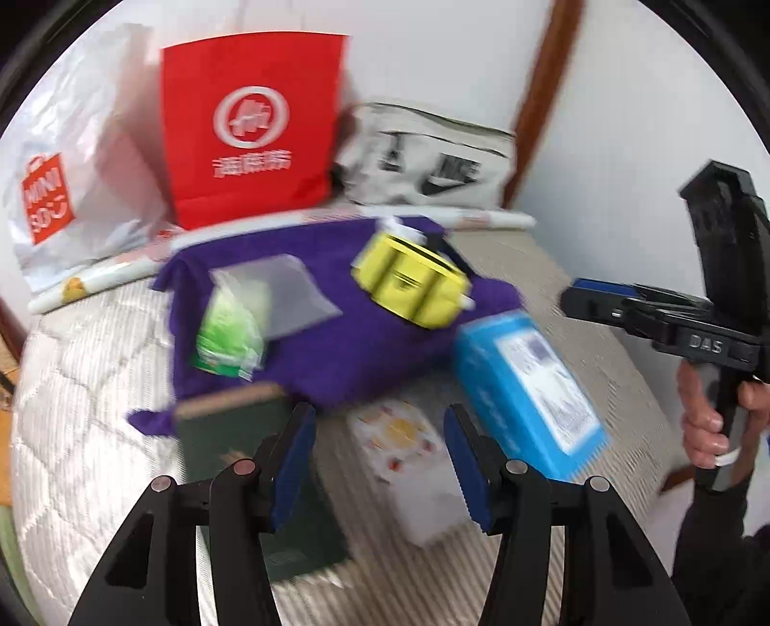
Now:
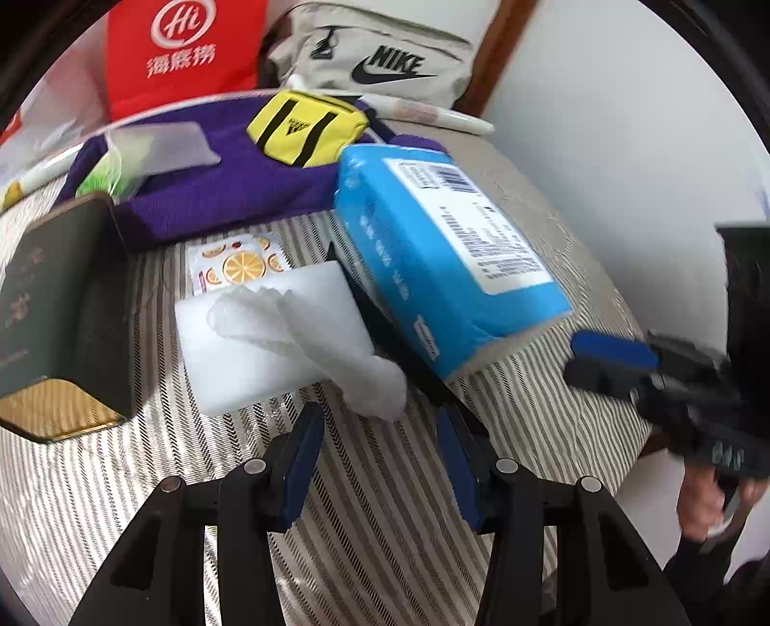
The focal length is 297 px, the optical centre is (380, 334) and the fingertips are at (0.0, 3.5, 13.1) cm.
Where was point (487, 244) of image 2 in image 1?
[564, 413]
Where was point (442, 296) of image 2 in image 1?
[540, 457]
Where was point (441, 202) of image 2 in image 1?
[536, 382]
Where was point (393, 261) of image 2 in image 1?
[506, 426]
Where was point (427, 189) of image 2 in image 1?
[528, 374]
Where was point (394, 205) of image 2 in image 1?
[507, 390]
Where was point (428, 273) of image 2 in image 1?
[534, 444]
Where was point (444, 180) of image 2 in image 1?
[535, 356]
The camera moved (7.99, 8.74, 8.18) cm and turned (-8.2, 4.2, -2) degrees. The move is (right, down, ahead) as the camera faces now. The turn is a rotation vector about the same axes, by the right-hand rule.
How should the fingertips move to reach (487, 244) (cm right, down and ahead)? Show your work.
Match in image 1: (564, 413)
Lens distortion: too large to triangulate
Depth ~ 14.4 cm
Right of the camera ~ 5.7 cm
Down from the camera ~ -4.7 cm
Offset = (right, down, depth) - fingertips = (5.7, -4.7, 14.4) - (0.0, 3.5, 13.1) = (5.7, -8.2, 1.3) cm
If I closed now, would that point be between the fingertips? no
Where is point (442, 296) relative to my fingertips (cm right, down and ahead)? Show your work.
Match in image 1: (540, 457)
Lens distortion: too large to triangulate
Depth ~ 12.3 cm
Right of the camera = (x - centre x) * depth / focal length = (442 - 380) * 12.3 / 297 = 2.6 cm
Down from the camera = (y - centre y) * depth / focal length = (296 - 334) * 12.3 / 297 = -1.6 cm
Offset = (right, down, depth) - fingertips = (2.6, -1.6, 12.3) - (0.0, 3.5, 13.1) = (2.6, -5.1, -0.8) cm
If I closed now, would that point be between the fingertips? no
